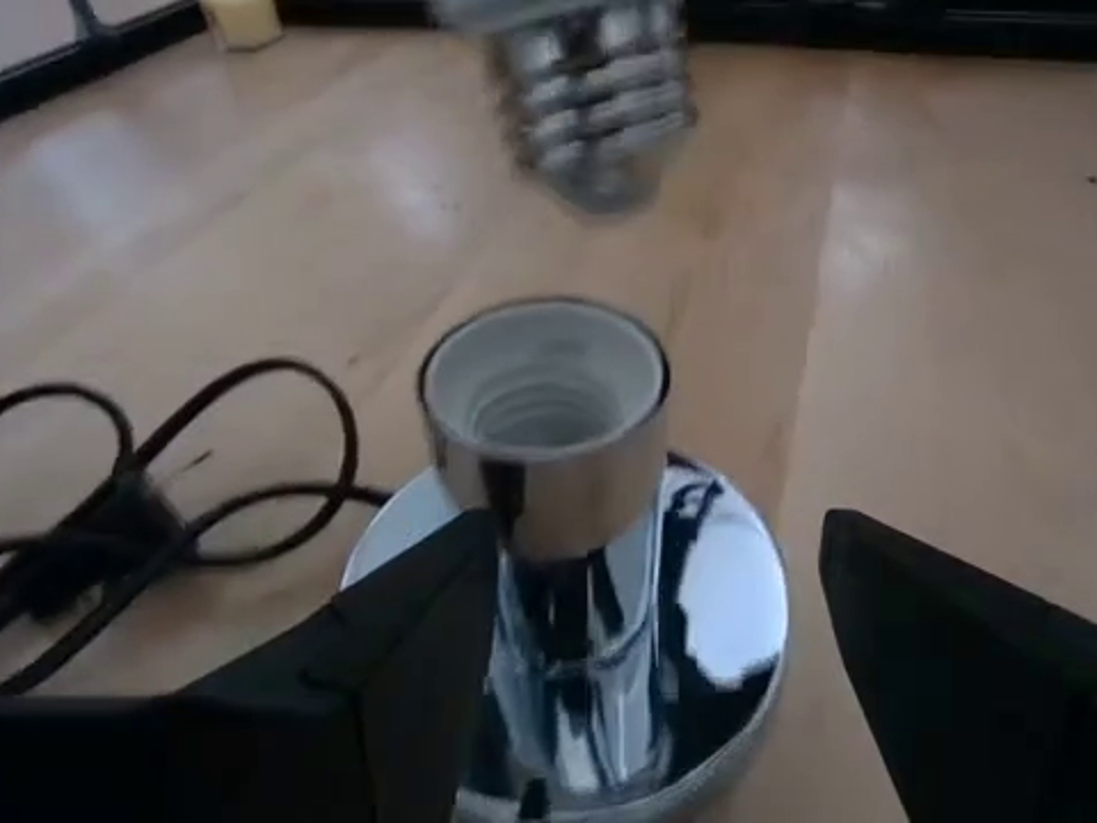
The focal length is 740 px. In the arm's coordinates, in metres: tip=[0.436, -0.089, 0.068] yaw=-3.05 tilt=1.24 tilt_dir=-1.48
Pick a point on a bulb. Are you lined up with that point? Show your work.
Bulb: at (583, 56)
Going straight down, the gripper lands at: (644, 718)
Gap right in the picture ≈ -0.012 m
Gap up in the picture ≈ 0.023 m
Picture right, in the arm's axes = (cos(yaw), sin(yaw)) = (cos(-3.05), sin(-3.05)) = (-0.996, -0.091)
Picture up, in the arm's axes = (-sin(yaw), cos(yaw)) = (0.091, -0.996)
Move = gap right · picture right + gap up · picture up = -0.012 · (-0.996, -0.091) + 0.023 · (0.091, -0.996) = (0.014, -0.022) m
New position = tip + move = (0.436, -0.089) + (0.014, -0.022) = (0.450, -0.111) m
Length of the move = √(0.014² + (-0.022)²) = 0.026 m
Lined up (within 0.02 m)? 0.026 ≥ 0.02, so no
